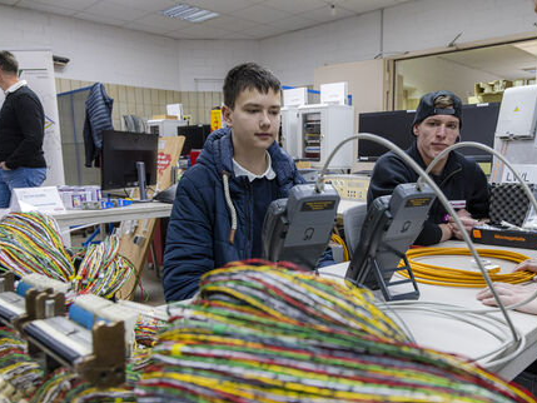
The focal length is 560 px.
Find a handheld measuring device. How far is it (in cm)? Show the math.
Location: (389, 238)
Endpoints: (368, 287), (414, 183)
Apparent span = √((414 - 368)² + (287 - 183)²) = 114 px
Real span ≈ 28.2 cm
Distance = focal length × real span / apparent span = 560 × 28.2 / 114 = 138.5 cm
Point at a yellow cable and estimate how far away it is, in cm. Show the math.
Location: (462, 274)
Endpoints: (399, 264), (535, 273)
Apparent span = √((535 - 399)² + (273 - 264)²) = 136 px
Real span ≈ 40.0 cm
Distance = focal length × real span / apparent span = 560 × 40.0 / 136 = 164.7 cm
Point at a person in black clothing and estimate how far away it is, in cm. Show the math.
Location: (16, 130)
Endpoints: (8, 51), (8, 205)
Apparent span = 205 - 51 = 154 px
Real span ≈ 105.7 cm
Distance = focal length × real span / apparent span = 560 × 105.7 / 154 = 384.4 cm
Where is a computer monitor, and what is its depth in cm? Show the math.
Location: (127, 159)
Endpoints: (102, 179), (157, 135)
Apparent span = √((157 - 102)² + (179 - 135)²) = 70 px
Real span ≈ 47.3 cm
Distance = focal length × real span / apparent span = 560 × 47.3 / 70 = 378.4 cm
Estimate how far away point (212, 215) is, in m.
1.944
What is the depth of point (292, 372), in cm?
78.8
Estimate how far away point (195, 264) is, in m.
1.849
